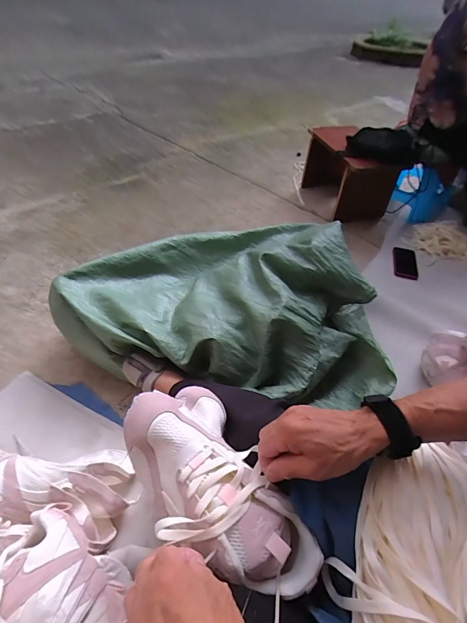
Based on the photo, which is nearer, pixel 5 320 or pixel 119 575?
pixel 119 575

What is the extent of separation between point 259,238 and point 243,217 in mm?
512

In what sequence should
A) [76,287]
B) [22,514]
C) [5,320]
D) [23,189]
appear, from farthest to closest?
[23,189] → [5,320] → [76,287] → [22,514]

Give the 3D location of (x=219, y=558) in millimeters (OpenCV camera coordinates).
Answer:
(-13, 224, 303)

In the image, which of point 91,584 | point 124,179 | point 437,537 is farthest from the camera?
point 124,179

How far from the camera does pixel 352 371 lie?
2.982ft

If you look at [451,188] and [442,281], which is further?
[451,188]

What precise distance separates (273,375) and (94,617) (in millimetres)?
516

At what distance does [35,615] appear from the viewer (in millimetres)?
396

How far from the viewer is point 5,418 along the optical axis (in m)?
0.78

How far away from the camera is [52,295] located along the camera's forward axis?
80.0cm

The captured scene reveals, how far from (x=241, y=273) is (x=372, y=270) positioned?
0.61m

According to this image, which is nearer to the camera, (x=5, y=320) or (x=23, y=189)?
(x=5, y=320)

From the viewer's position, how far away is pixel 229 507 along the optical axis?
1.044 feet

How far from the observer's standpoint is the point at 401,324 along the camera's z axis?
1019 millimetres

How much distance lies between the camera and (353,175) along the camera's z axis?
50.46 inches

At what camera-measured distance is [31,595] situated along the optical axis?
404 millimetres

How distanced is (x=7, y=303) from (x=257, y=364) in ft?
2.80

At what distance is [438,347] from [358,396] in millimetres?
245

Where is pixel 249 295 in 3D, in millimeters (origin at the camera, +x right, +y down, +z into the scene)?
(39, -38, 804)

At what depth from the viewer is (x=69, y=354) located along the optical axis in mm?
940

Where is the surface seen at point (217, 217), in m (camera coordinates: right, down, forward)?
(-0.073, -0.425, 1.510)

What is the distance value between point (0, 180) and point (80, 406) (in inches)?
62.79
